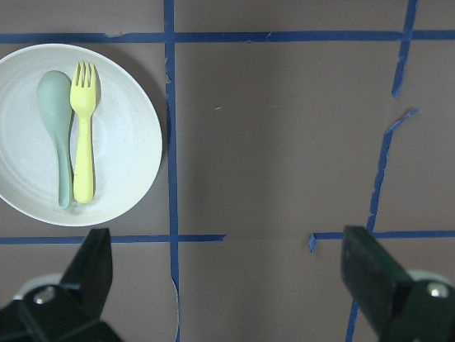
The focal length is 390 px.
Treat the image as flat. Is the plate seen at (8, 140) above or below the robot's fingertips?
The plate seen at (8, 140) appears above the robot's fingertips in the image.

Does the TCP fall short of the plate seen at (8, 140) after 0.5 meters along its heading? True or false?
false

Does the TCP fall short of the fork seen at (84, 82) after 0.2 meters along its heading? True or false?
true

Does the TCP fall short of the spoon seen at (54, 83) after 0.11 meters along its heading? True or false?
true

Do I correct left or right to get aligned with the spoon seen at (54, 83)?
Left!

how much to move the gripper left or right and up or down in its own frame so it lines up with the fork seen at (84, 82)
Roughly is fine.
Go 5 inches to the left and 2 inches up.

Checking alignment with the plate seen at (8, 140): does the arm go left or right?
Left, that's it.

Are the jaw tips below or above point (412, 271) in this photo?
In the photo, the jaw tips are above point (412, 271).

